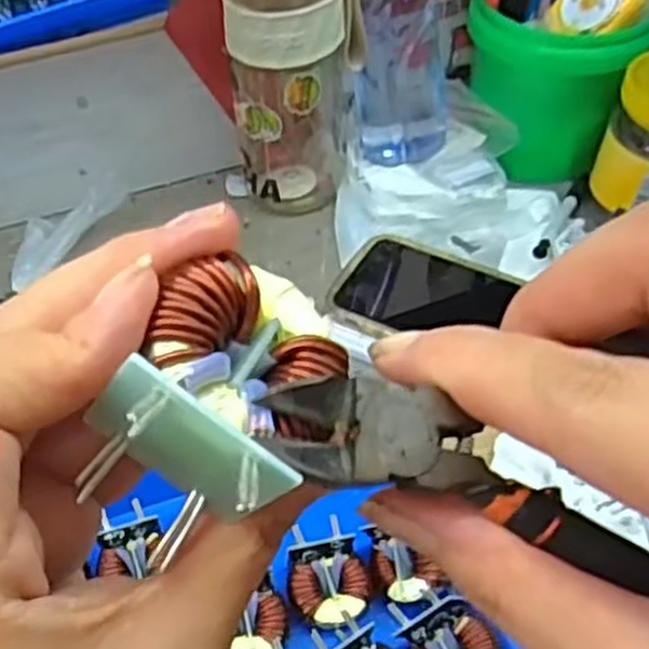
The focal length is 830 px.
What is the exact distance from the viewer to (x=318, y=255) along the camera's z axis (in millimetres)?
611

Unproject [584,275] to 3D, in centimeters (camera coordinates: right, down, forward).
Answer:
(4.3, -0.7, 14.8)

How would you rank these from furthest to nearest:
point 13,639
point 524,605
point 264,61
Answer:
point 264,61, point 524,605, point 13,639

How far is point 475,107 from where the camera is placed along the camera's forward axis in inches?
25.62

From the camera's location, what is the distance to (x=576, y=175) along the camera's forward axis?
0.66 meters

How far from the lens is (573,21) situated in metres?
0.59

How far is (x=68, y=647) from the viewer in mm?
135

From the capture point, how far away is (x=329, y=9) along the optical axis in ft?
1.78

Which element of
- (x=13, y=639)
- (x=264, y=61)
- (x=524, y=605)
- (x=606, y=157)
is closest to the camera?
(x=13, y=639)

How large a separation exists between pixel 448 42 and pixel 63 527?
0.60m

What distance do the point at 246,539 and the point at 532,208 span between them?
50.2 cm

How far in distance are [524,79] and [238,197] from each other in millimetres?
218

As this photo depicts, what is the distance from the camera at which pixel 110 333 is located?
0.436ft

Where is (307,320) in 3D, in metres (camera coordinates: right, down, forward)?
(-0.004, 0.000, 0.160)

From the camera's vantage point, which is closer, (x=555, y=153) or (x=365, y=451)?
(x=365, y=451)

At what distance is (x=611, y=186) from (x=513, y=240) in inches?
3.26

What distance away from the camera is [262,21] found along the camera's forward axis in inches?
21.13

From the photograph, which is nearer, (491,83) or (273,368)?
(273,368)

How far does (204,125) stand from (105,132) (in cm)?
7.5

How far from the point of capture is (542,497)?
0.15 meters

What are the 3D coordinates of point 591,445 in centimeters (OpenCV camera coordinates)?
(4.0, 1.9, 13.1)

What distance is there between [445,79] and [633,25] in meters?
0.13

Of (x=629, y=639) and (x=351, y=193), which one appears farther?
(x=351, y=193)
